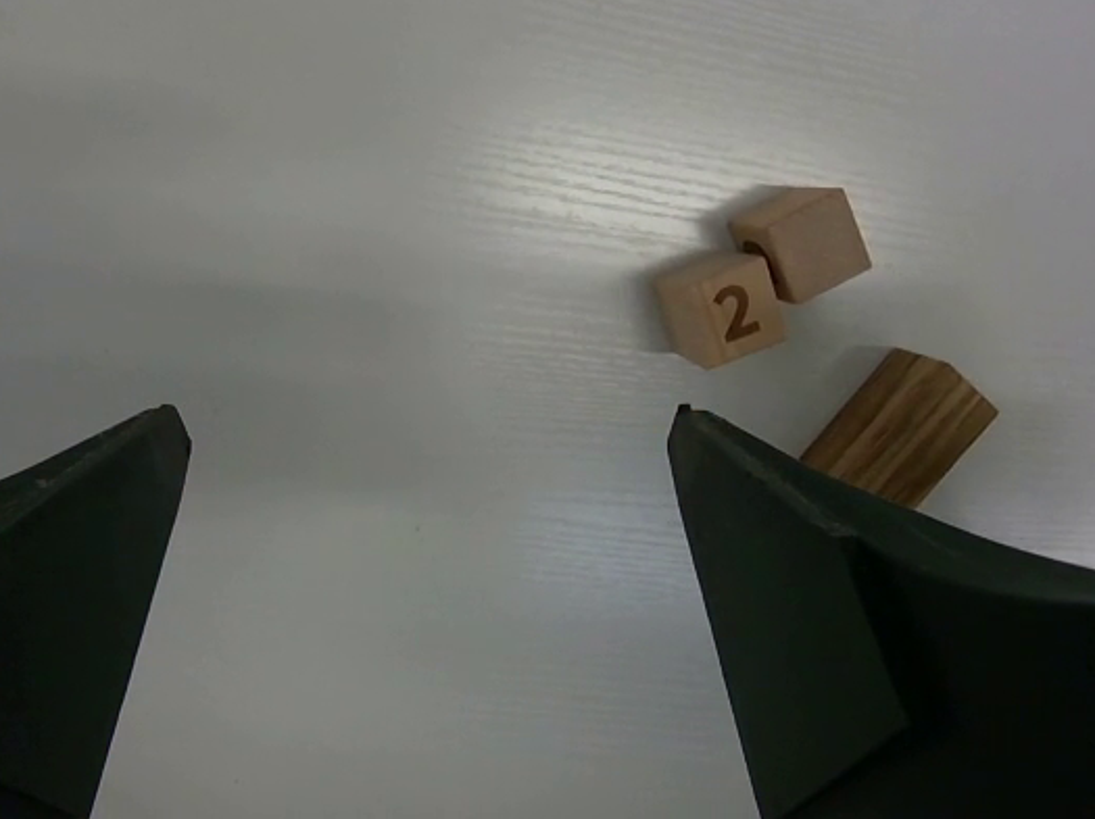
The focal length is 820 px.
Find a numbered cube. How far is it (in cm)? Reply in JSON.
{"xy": [718, 301], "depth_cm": 26.7}
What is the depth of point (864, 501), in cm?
9.6
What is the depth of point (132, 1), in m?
0.26
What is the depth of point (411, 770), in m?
0.31
